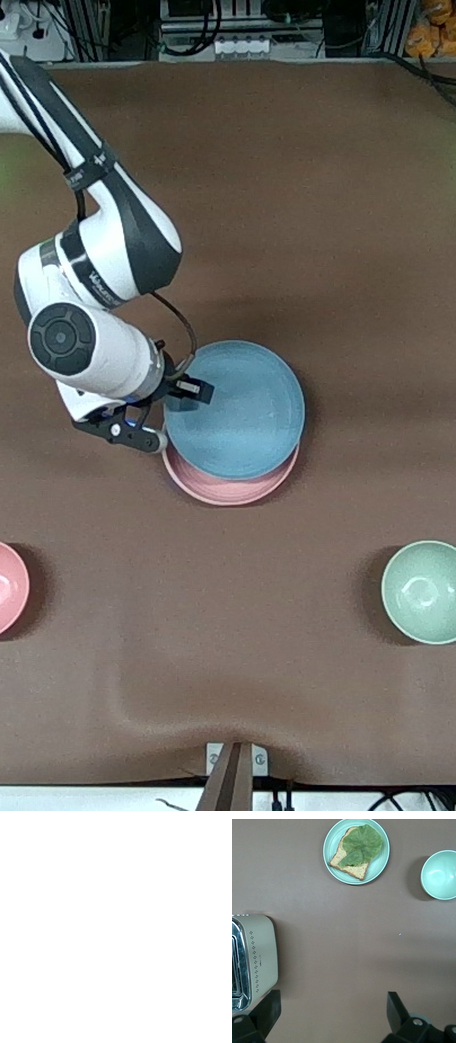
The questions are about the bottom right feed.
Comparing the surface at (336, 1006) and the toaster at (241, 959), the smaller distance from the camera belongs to the toaster at (241, 959).
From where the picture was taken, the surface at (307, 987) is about 61.9 centimeters away.
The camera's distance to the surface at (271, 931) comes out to 58.1 centimeters.
